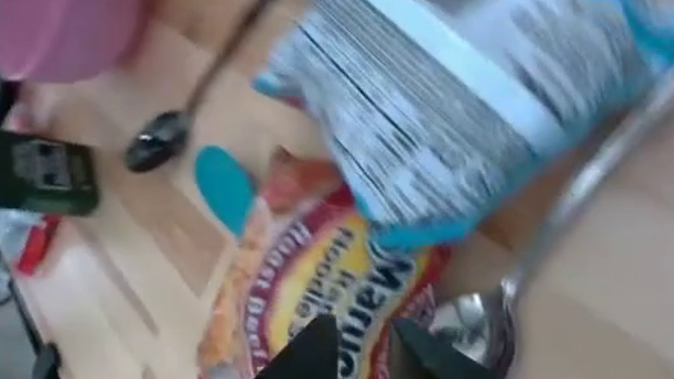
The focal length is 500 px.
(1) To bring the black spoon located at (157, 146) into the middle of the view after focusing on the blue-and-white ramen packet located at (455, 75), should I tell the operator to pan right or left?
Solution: left
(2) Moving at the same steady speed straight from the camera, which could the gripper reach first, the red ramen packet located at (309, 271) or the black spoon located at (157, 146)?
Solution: the red ramen packet
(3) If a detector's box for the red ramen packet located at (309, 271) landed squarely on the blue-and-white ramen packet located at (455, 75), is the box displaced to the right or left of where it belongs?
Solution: right
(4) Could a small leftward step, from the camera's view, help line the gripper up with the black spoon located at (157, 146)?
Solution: yes
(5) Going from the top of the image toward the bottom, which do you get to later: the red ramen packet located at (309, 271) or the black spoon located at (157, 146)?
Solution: the red ramen packet
